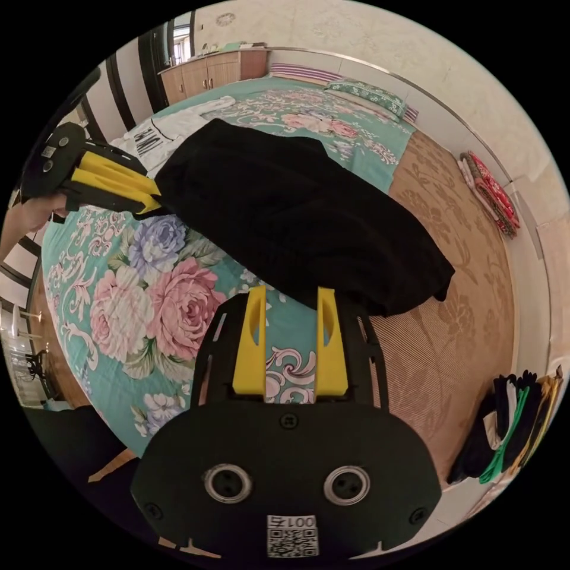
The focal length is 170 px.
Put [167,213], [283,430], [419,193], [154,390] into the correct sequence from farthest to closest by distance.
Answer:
[419,193] → [167,213] → [154,390] → [283,430]

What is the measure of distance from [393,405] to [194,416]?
0.914 ft

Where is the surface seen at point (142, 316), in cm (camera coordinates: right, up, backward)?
(-20.1, -3.5, -17.9)

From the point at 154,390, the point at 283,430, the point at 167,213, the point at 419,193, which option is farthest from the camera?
the point at 419,193

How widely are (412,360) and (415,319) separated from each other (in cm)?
7.0

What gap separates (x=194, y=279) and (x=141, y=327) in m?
0.10

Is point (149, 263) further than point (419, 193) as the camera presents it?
No

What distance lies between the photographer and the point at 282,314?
0.20 meters

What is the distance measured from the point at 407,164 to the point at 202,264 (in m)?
0.67

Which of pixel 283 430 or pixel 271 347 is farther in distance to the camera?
pixel 271 347

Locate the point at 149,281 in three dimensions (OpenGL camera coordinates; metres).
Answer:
(-0.197, 0.014, -0.193)

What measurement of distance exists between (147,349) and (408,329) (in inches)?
15.18

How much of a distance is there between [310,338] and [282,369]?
2.01 inches

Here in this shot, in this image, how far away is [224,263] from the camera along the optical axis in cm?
21.4

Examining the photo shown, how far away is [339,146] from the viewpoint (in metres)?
0.33

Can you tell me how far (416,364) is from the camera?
0.21 meters

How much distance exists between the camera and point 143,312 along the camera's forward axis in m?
0.18

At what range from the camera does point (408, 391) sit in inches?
7.87

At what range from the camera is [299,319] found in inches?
8.12

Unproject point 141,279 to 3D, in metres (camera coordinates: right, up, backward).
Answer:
(-0.216, 0.018, -0.192)

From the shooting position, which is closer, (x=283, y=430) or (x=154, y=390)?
(x=283, y=430)

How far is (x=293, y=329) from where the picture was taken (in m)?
0.20

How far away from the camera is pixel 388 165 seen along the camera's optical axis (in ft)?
1.13
